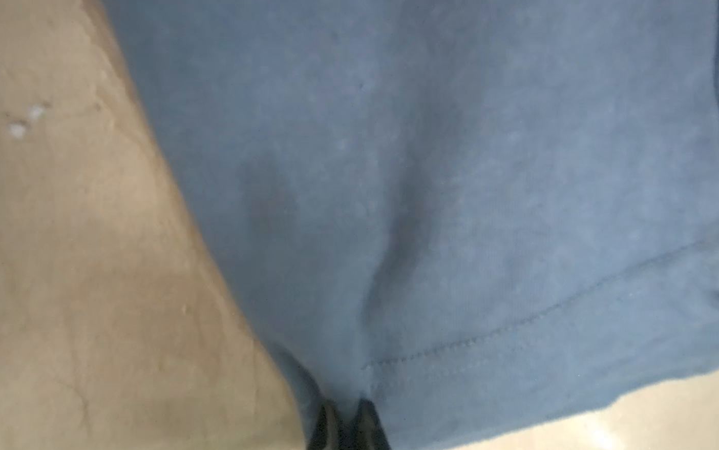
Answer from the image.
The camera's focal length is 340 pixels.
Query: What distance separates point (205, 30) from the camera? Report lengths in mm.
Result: Around 66 millimeters
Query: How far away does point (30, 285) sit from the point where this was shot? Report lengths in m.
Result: Around 0.078 meters
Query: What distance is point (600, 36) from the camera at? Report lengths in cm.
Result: Around 7.1 centimeters
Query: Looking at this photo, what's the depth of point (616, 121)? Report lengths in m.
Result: Around 0.076 meters
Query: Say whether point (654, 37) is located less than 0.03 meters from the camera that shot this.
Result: No
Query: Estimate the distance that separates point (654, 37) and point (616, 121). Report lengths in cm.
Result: Around 1.7 centimeters
